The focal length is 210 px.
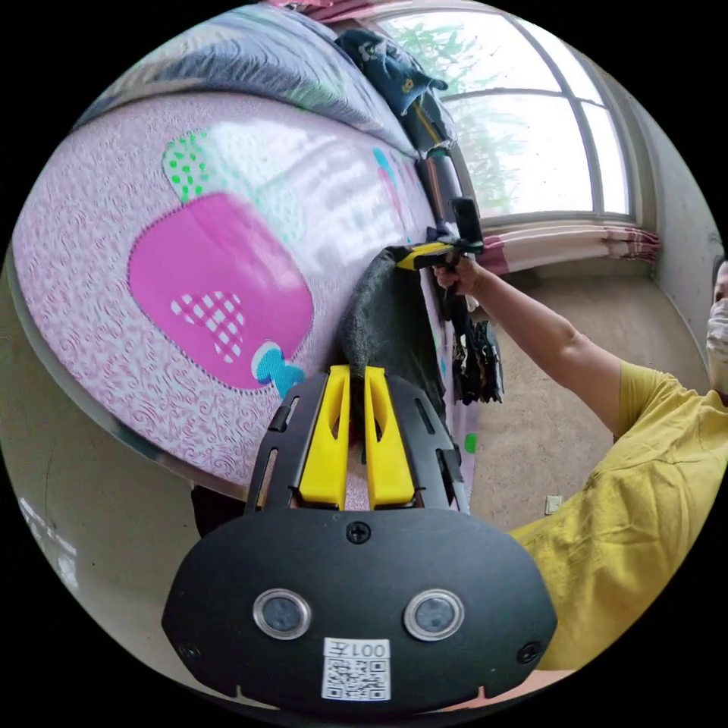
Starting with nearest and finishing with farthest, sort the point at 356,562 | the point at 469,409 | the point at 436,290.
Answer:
the point at 356,562, the point at 436,290, the point at 469,409

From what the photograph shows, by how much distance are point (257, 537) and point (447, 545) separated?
51mm

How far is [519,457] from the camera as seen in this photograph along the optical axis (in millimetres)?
1074

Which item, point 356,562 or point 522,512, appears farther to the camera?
point 522,512

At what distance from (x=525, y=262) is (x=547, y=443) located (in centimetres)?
154.3

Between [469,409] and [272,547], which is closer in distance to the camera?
[272,547]

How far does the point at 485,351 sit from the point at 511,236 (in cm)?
136.8

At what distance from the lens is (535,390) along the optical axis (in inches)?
48.30

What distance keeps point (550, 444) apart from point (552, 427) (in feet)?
0.39

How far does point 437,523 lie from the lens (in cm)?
4.9

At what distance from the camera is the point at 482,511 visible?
1.02 m

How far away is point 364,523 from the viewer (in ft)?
0.17

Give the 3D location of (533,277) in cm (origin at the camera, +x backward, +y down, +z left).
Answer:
(-168.3, -96.2, -172.0)

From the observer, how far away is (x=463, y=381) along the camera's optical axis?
1.16m

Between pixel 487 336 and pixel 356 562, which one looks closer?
pixel 356 562

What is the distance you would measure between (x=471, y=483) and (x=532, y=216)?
7.813 feet

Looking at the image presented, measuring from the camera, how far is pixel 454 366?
113.4 centimetres

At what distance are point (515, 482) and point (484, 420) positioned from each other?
18.58 inches

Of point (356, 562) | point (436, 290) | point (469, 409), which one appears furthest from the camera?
point (469, 409)

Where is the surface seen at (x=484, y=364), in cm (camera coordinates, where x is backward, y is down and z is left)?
(-103.1, -3.7, -62.0)

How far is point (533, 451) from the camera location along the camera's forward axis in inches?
40.88

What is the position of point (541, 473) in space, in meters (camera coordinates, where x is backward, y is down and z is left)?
(-0.937, 0.612, -1.051)

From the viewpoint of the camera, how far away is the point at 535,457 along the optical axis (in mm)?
1014
